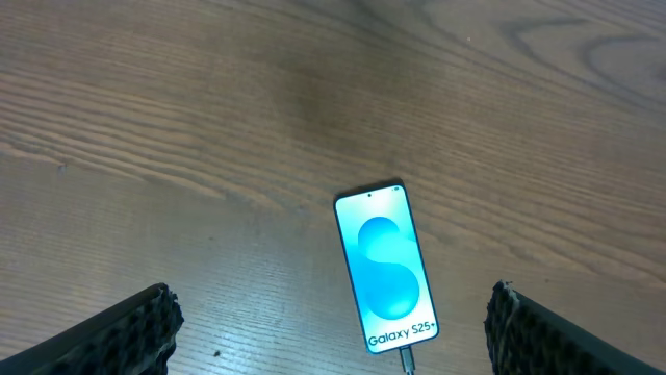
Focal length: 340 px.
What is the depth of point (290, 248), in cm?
33.3
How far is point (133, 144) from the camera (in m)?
0.324
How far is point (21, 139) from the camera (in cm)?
31.4
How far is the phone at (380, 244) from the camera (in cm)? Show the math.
Actual span ≈ 16.1 cm
Edge pixels: (367, 186), (404, 345)
Span in pixels = sqrt((404 - 367)^2 + (345 - 186)^2) = 163 px
Distance from the camera = focal length * actual span / span in pixels = 340 * 16.1 / 163 = 33.6 cm
